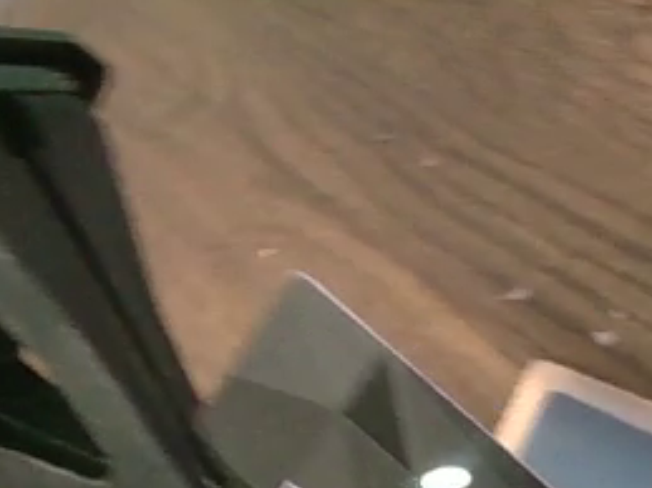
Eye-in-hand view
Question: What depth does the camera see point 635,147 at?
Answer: Approximately 30.6 cm.

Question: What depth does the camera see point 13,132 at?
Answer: Approximately 17.3 cm.

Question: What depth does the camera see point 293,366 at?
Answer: Approximately 14.7 cm.

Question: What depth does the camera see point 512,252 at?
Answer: Approximately 31.4 cm.

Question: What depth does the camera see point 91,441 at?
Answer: Approximately 16.8 cm.

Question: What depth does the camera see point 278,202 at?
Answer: Approximately 38.8 cm.

